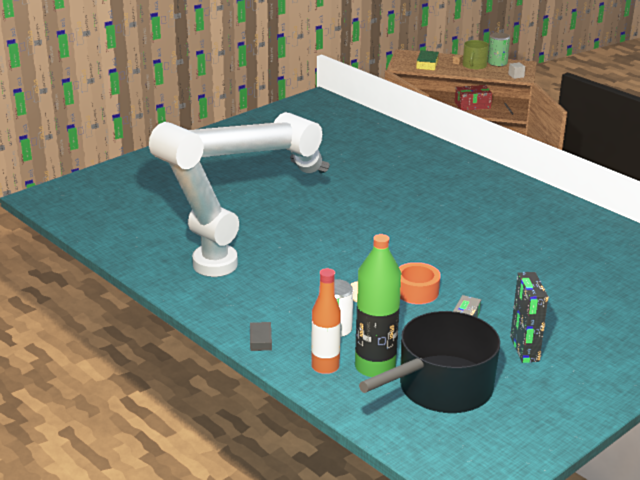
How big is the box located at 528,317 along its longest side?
0.19 m
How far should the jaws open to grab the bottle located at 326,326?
0.06 m
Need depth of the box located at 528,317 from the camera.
2.39 m
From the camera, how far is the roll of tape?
2.62 m
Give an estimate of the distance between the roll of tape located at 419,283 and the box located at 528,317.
0.32 m
